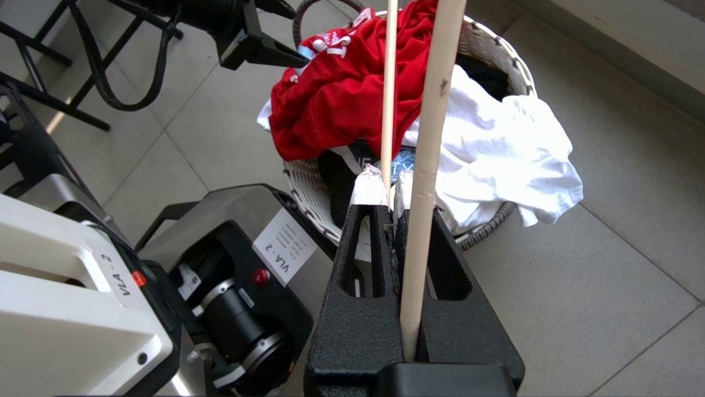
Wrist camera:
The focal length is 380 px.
> Checking: how far is the garment at (x=338, y=89) from my camera right now? No need to be exact.
44 cm
> How far back from the lens is the spot at pixel (x=369, y=123)? No need to be exact.
44 cm
> Check if the spot at pixel (x=181, y=220) is closer to camera than the spot at pixel (x=660, y=56).
No
> Could you estimate how far the spot at pixel (x=71, y=209) is from the camera? No need to be exact.
56 cm
